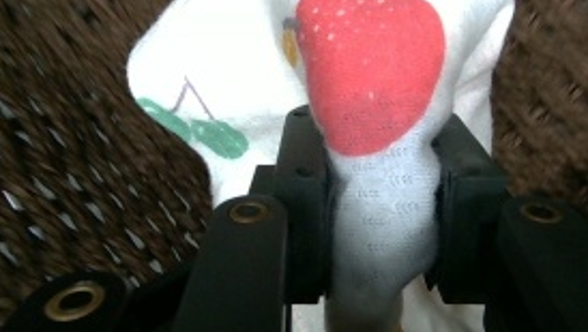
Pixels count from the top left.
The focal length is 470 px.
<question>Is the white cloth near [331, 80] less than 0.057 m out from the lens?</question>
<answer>No.</answer>
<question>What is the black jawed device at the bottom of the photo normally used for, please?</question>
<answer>Gripping and holding objects</answer>
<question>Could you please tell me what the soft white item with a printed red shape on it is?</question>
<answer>A piece of cloth</answer>
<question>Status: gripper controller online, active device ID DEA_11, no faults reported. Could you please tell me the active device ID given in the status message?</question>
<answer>The active device ID is DEA_11.</answer>
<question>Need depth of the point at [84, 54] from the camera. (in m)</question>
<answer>~0.179 m.</answer>
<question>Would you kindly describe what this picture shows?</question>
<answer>A black gripper is pinching a white cloth printed with a red shape and green leaves, above a brown woven-looking surface.</answer>
